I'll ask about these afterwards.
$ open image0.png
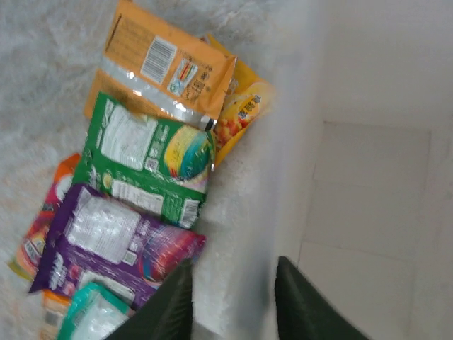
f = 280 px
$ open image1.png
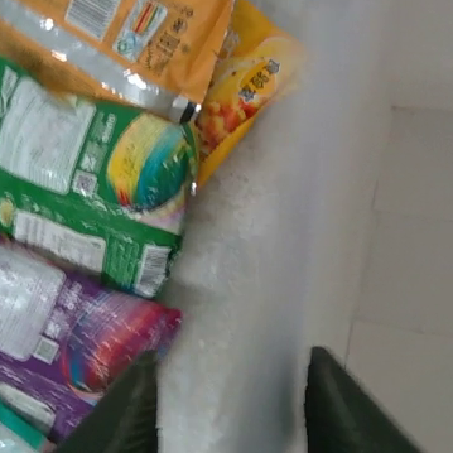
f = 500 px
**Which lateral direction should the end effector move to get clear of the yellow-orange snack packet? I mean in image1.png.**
right

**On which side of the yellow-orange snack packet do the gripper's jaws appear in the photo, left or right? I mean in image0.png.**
right

